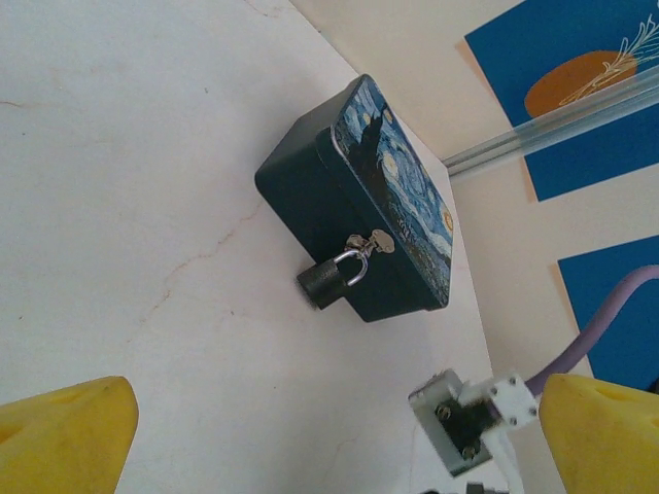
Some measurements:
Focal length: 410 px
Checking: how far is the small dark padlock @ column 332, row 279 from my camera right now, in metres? around 0.30 m
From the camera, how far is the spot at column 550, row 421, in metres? around 0.09 m
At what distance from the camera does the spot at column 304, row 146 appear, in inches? around 11 in
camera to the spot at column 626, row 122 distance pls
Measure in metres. around 0.66 m
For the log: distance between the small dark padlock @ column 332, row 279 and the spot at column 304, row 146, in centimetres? around 10 cm
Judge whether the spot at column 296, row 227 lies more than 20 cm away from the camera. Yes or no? yes
